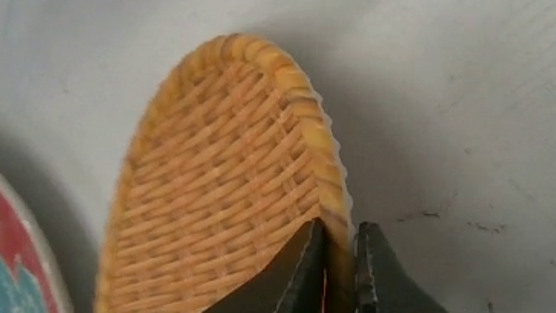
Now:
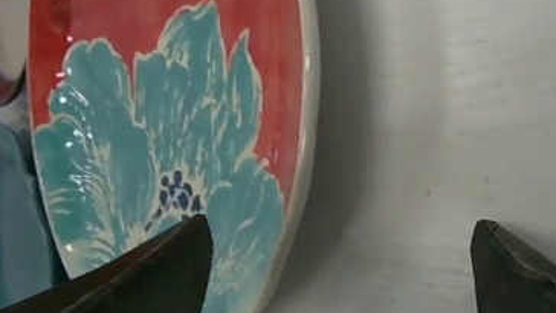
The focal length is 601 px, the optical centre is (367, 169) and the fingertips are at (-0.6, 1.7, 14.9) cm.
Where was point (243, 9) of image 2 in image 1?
[11, 244]
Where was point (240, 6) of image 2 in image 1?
[9, 243]
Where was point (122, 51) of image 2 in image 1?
out of view
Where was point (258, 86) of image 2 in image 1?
[37, 282]
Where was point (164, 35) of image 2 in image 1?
out of view
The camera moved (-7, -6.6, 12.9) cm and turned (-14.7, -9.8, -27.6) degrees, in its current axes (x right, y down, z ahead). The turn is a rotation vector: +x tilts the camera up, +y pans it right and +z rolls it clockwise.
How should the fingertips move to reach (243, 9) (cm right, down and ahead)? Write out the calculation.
Match in image 1: (11, 244)
Lens distortion: too large to triangulate
Depth by eye ≈ 19.4 cm
Right of the camera = (x − centre x) × depth ÷ focal length = (243 − 367) × 19.4 ÷ 601 = -4.0 cm
Down from the camera = (y − centre y) × depth ÷ focal length = (9 − 169) × 19.4 ÷ 601 = -5.2 cm
Offset = (right, down, depth) − fingertips = (-4.0, -5.2, 19.4) − (-0.6, 1.7, 14.9) = (-3.4, -6.9, 4.5) cm
Would the fingertips close on that exact spot? no
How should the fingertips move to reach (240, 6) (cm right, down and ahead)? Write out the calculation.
Match in image 1: (9, 243)
Lens distortion: too large to triangulate
Depth by eye ≈ 19.5 cm
Right of the camera = (x − centre x) × depth ÷ focal length = (240 − 367) × 19.5 ÷ 601 = -4.1 cm
Down from the camera = (y − centre y) × depth ÷ focal length = (6 − 169) × 19.5 ÷ 601 = -5.3 cm
Offset = (right, down, depth) − fingertips = (-4.1, -5.3, 19.5) − (-0.6, 1.7, 14.9) = (-3.5, -7.0, 4.6) cm
Would the fingertips close on that exact spot? no
